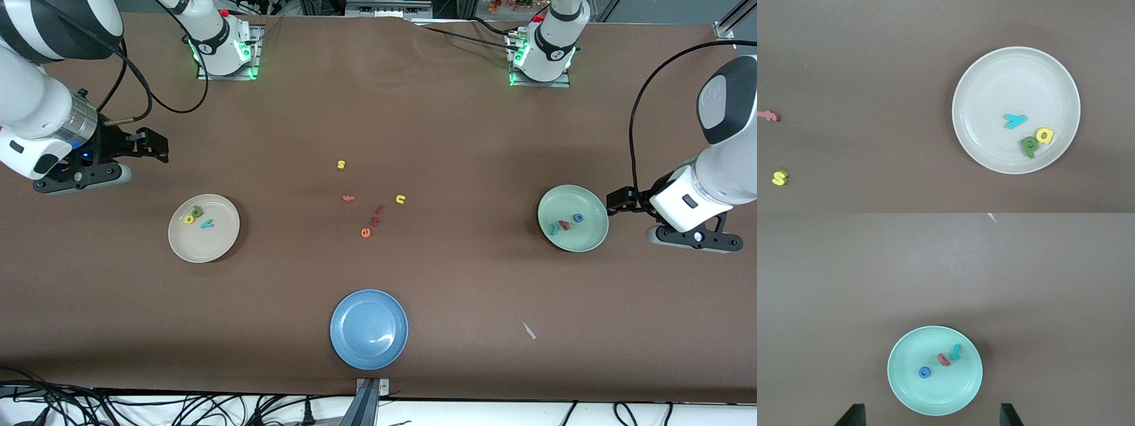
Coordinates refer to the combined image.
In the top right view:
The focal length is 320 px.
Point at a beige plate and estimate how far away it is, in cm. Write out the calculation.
Position in the image: (988, 94)
Endpoints: (970, 156), (1062, 64)
Apparent size = √((1062 - 970)² + (156 - 64)²) = 130 px
Actual size ≈ 20.0 cm
Distance = focal length · actual size / apparent size = 320 · 20.0 / 130 = 49.2 cm
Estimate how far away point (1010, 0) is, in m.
0.475
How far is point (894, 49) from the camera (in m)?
0.496
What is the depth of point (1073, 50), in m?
0.491
